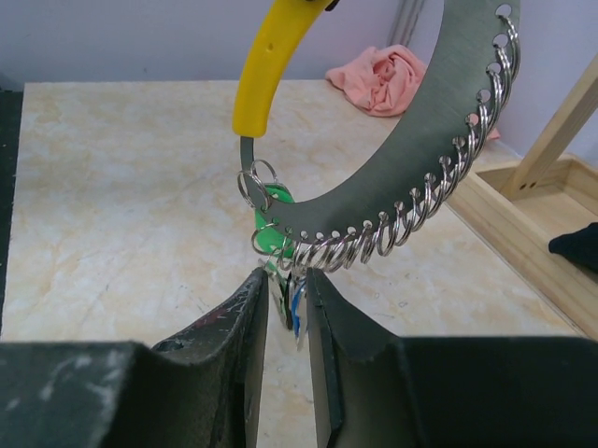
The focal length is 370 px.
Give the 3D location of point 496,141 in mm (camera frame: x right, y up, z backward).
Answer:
(354, 153, -650)

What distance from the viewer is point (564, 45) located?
53.2 centimetres

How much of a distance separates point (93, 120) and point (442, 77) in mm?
483

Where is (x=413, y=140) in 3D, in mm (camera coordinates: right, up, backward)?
(42, 31, -133)

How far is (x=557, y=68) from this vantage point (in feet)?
1.79

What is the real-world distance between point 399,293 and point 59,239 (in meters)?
0.32

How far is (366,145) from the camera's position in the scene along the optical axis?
55.4 centimetres

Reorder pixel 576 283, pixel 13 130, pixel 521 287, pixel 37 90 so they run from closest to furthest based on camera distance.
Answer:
pixel 576 283
pixel 521 287
pixel 13 130
pixel 37 90

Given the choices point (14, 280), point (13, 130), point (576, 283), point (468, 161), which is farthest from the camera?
point (13, 130)

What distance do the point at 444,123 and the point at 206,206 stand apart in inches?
11.94

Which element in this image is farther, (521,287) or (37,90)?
(37,90)

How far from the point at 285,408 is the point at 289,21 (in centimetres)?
23.4

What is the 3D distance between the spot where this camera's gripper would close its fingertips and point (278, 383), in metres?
0.15

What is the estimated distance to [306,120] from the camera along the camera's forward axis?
58.0 cm

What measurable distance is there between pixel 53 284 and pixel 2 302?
0.03m

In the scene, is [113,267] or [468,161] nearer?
[468,161]

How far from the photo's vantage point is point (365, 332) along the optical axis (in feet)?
0.27

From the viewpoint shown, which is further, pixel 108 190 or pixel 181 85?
pixel 181 85

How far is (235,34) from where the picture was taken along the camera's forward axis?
0.65m

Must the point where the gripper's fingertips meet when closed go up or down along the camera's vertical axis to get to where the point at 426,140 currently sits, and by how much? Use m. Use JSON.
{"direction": "up", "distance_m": 0.051}

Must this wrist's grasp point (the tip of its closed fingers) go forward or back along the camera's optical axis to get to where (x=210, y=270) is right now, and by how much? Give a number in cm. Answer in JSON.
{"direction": "forward", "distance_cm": 18.1}

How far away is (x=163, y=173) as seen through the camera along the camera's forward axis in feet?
1.38

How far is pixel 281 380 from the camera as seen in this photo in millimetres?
267

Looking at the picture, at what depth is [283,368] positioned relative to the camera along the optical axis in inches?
10.77

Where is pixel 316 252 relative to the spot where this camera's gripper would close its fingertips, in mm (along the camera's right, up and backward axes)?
(11, 9, -15)

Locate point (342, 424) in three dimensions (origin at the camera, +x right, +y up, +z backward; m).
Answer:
(0.008, -0.034, -0.063)

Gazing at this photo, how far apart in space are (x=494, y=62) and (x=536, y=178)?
452mm
